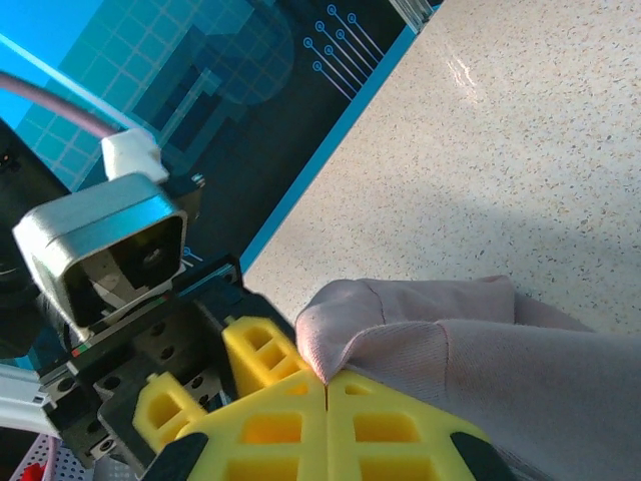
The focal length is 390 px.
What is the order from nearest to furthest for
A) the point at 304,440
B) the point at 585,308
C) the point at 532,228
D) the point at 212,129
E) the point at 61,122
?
the point at 304,440, the point at 585,308, the point at 532,228, the point at 61,122, the point at 212,129

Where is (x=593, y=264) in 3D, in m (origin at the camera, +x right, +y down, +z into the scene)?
(0.202, 0.014, 0.289)

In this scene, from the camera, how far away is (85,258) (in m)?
0.115

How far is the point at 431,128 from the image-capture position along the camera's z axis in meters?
0.522

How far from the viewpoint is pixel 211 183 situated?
2.363 ft

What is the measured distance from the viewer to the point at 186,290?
0.179 m

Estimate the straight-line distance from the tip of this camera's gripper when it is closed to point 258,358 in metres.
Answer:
0.067

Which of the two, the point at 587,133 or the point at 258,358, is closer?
the point at 258,358

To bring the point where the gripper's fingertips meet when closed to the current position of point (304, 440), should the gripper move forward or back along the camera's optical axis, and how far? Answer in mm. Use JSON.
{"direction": "back", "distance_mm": 32}

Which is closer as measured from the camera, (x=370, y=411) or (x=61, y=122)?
(x=370, y=411)

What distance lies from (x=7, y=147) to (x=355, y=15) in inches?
27.89

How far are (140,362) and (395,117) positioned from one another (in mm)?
546

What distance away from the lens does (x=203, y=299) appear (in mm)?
173

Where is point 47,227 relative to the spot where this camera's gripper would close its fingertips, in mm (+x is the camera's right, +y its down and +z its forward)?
(-79, -39, 17)

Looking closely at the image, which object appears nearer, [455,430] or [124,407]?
[455,430]

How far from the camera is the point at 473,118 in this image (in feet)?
1.548

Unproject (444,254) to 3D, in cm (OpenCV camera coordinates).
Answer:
(12.4, 1.0, 39.7)

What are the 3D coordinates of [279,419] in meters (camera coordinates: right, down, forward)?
(-0.008, 0.032, 0.071)

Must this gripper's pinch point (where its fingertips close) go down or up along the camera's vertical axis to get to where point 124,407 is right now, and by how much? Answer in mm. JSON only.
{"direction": "down", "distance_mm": 22}

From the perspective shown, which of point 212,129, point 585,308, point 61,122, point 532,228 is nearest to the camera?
point 585,308

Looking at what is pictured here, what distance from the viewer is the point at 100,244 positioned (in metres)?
0.113

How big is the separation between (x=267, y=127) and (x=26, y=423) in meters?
0.558

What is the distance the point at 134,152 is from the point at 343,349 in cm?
10.1

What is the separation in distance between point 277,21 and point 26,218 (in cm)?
68.3

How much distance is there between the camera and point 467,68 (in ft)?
1.747

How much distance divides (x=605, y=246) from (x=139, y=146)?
31.6 centimetres

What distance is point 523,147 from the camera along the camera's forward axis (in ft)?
1.289
